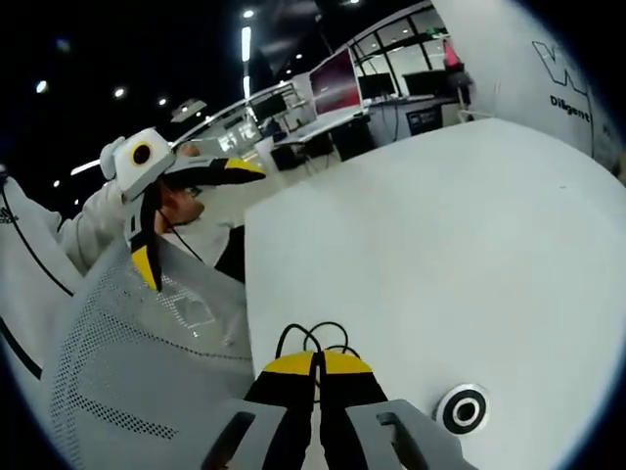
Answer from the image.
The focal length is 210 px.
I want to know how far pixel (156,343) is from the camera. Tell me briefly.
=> Close to 179 mm.
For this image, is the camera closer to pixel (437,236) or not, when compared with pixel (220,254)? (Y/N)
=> Y
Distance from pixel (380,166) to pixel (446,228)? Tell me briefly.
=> Estimated: 259 mm.
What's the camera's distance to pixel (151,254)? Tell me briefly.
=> Depth: 148 mm.
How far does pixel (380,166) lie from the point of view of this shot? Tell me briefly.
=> Estimated at 423 mm.
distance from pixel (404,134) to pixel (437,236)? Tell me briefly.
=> About 1970 mm.
